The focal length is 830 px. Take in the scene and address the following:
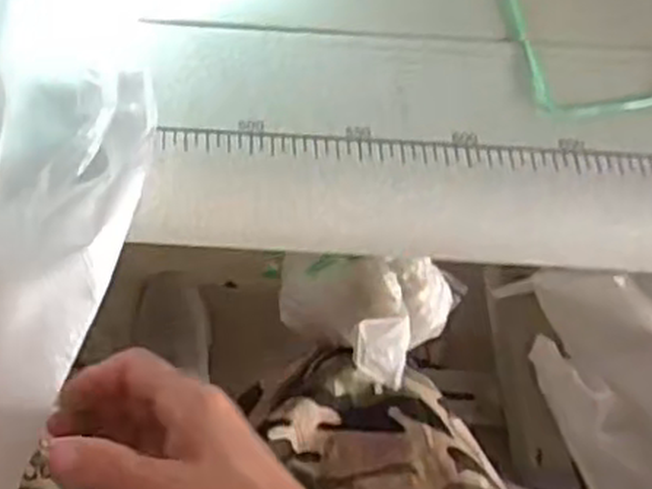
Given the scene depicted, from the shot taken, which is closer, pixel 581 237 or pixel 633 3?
pixel 581 237

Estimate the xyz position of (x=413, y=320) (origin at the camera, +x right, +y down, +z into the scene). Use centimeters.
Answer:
(5.2, 4.9, 56.1)

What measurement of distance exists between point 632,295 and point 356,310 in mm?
494

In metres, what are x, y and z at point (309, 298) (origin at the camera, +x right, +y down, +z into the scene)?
(-0.014, 0.038, 0.602)

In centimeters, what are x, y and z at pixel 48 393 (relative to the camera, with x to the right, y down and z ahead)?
(-11.7, 6.4, 33.7)

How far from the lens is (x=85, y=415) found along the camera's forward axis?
1.224 ft

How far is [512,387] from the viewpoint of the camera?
3.209 feet

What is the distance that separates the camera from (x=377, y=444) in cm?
54.3

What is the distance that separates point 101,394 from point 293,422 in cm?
18.9

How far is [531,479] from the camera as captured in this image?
95.1 cm

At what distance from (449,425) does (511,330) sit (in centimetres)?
44.0

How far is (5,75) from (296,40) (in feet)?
0.48

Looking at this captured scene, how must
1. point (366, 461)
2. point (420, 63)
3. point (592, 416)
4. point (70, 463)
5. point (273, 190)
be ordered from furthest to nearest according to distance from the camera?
1. point (592, 416)
2. point (366, 461)
3. point (420, 63)
4. point (273, 190)
5. point (70, 463)

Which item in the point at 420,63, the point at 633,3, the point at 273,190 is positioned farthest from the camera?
the point at 633,3

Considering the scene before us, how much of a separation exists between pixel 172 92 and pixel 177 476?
6.87 inches

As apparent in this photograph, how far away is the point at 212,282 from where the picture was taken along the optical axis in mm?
979

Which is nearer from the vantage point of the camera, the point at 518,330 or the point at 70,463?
the point at 70,463

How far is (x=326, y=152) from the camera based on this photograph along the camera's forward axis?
388 millimetres

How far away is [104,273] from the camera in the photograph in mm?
337

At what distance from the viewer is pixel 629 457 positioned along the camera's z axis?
2.975 ft

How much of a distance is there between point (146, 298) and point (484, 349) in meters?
0.40

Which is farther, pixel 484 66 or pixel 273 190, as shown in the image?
pixel 484 66

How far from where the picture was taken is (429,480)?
1.715 feet
